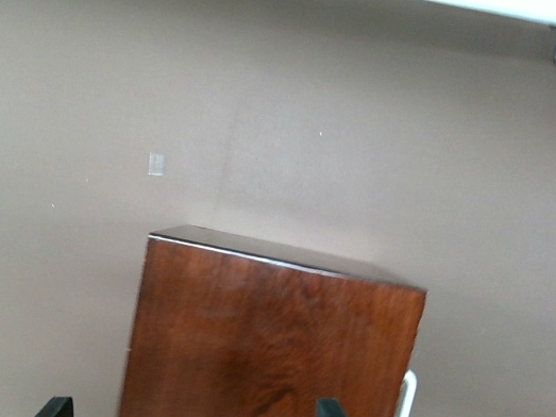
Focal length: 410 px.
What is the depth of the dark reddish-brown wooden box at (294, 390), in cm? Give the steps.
Real size ≈ 25.4 cm
Endpoints: (127, 360), (396, 409)
Size in pixels = √((396 - 127)² + (409 - 360)²) = 273 px
Depth = focal length · real size / size in pixels = 410 · 25.4 / 273 = 38.1 cm
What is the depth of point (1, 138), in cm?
59.8
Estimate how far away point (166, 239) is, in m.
0.381
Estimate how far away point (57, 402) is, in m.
0.143
